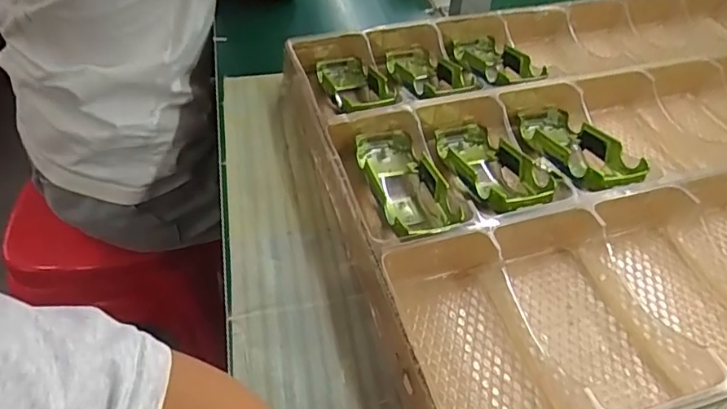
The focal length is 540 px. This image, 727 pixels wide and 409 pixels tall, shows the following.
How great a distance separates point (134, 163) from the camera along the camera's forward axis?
0.655 meters

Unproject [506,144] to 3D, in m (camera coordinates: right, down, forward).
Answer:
(0.124, -0.052, 0.465)

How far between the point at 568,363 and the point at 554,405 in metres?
0.034

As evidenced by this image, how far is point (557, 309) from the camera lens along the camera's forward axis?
0.378m

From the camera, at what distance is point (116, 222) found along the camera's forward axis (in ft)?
2.256

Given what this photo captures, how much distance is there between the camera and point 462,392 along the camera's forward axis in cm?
33.2

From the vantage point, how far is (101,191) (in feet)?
2.196

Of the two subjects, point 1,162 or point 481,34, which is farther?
point 1,162

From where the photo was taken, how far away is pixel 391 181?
0.458 meters

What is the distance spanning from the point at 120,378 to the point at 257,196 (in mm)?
224

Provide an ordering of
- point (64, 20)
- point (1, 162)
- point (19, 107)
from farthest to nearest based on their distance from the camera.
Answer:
1. point (1, 162)
2. point (19, 107)
3. point (64, 20)

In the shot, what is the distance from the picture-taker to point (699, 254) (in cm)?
41.3

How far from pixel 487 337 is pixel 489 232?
0.234 feet

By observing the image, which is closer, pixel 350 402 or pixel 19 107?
pixel 350 402

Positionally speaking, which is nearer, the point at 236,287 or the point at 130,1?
the point at 236,287

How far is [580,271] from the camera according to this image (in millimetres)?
401

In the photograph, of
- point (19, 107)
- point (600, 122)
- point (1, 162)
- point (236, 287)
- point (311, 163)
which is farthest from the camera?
point (1, 162)

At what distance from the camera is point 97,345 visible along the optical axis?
0.852 ft

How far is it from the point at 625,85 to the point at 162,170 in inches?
21.14

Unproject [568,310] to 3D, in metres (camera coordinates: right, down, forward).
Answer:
(0.144, 0.074, 0.377)

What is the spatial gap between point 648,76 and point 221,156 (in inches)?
16.50

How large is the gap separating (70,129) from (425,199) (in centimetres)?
45.3

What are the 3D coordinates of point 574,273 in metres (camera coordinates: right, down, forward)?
(0.157, 0.051, 0.400)
